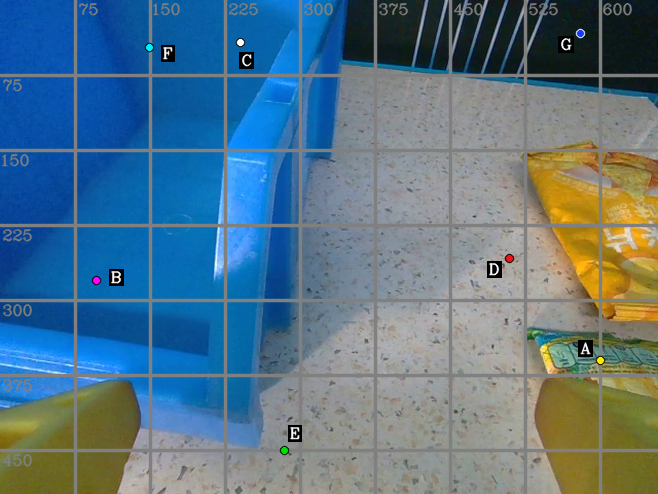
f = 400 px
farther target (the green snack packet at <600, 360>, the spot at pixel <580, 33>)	The spot at pixel <580, 33>.
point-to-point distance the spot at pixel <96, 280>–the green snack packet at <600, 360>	23.0 centimeters.
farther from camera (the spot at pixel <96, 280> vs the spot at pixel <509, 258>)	The spot at pixel <509, 258>.
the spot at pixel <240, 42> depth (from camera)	25.4 centimeters.
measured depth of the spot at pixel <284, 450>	15.3 centimeters.
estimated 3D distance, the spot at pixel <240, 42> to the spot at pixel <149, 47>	5.9 centimeters.
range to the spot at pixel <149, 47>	25.6 centimeters.
